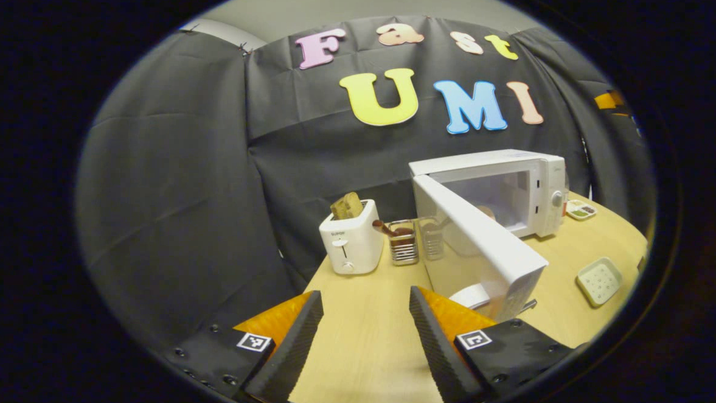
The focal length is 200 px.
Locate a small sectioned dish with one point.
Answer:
(581, 210)

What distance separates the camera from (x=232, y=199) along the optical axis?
2.144ft

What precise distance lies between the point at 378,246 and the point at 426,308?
449 millimetres

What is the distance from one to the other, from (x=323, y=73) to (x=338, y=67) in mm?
83

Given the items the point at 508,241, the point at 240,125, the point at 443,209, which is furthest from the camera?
the point at 240,125

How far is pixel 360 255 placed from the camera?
1.563 feet

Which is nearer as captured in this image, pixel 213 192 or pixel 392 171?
pixel 213 192

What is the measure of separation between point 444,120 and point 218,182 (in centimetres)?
99.7

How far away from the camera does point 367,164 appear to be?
798 millimetres

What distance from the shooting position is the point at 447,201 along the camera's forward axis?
0.755 feet

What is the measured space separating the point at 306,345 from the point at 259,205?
800 mm

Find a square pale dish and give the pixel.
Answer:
(600, 280)

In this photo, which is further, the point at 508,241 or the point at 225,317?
the point at 225,317

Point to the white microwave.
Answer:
(539, 192)

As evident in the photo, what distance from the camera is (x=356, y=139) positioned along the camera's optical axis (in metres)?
0.779

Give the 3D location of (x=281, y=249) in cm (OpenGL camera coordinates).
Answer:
(-38.7, -27.1, -89.8)

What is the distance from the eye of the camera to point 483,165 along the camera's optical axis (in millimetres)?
361

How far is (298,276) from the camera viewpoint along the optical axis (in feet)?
3.026

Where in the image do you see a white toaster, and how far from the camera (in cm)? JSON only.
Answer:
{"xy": [352, 238], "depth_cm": 46.2}

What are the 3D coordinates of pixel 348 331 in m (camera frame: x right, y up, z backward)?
(-0.020, -0.289, -0.302)

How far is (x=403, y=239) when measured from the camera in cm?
49.2
